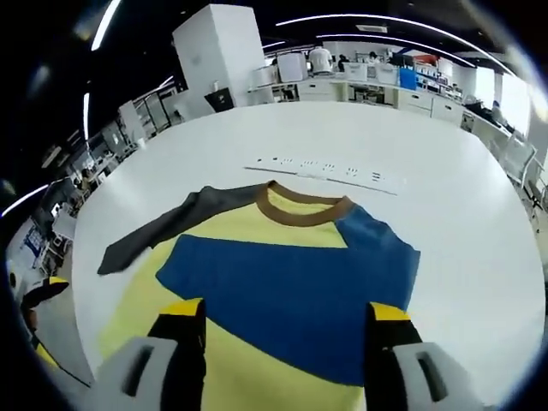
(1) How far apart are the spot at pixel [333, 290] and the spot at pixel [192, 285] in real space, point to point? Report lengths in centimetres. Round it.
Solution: roughly 16 cm
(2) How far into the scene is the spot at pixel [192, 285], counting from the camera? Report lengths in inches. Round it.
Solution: Estimated at 7 in.
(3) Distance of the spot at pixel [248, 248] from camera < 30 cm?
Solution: Yes.
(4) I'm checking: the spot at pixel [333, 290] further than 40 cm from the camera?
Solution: No.
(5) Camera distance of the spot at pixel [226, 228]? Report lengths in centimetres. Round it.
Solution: I'd say 25 cm.
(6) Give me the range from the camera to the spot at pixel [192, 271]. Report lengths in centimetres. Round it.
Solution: About 20 cm from the camera.
